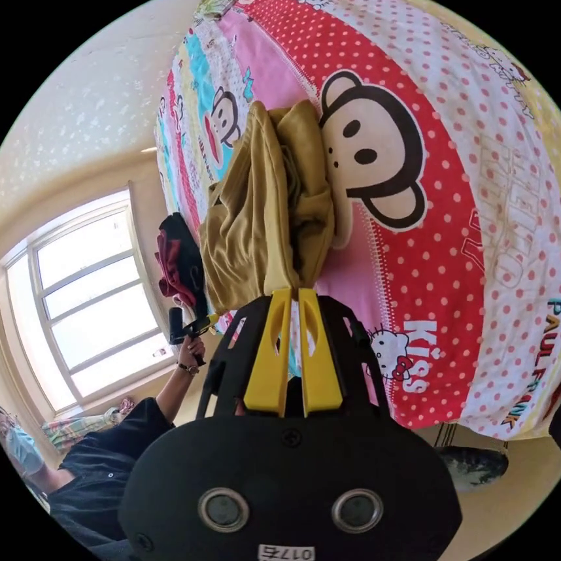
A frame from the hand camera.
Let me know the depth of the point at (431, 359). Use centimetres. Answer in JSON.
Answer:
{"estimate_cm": 13.2}
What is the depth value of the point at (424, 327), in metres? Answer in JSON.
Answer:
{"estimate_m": 0.136}
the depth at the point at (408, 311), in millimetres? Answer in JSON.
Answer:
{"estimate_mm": 147}
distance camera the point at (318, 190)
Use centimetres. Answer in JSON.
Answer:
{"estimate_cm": 17.2}
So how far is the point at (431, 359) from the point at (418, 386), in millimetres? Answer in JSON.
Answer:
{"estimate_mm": 41}
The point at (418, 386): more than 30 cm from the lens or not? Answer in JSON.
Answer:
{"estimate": false}
